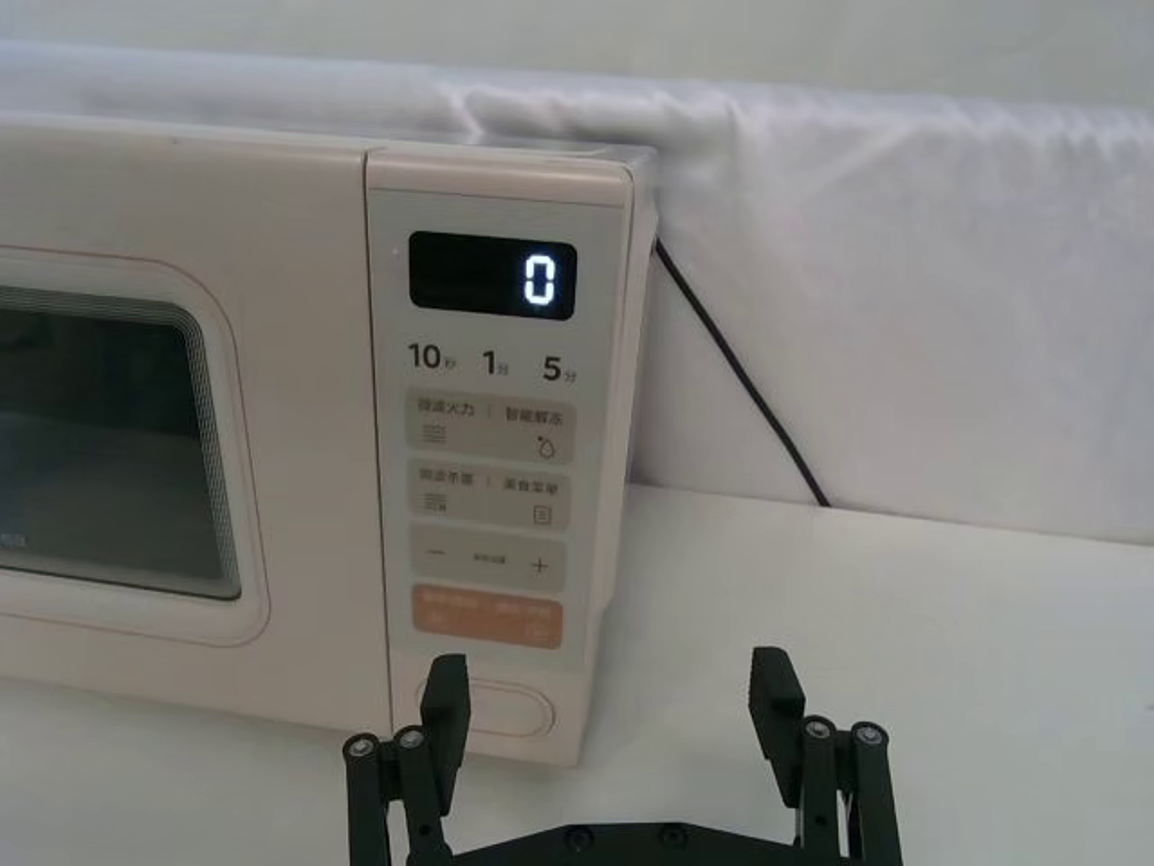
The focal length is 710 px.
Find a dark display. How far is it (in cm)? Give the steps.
Location: (458, 271)
Opposite edges: (409, 269), (574, 282)
Span in pixels = sqrt((574 - 409)^2 + (282 - 269)^2) = 166 px
True span: about 5.3 cm
Distance from the camera = focal length * true span / span in pixels = 710 * 5.3 / 166 = 22.7 cm
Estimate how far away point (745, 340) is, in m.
0.529
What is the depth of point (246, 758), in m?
0.316
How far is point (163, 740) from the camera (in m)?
0.321
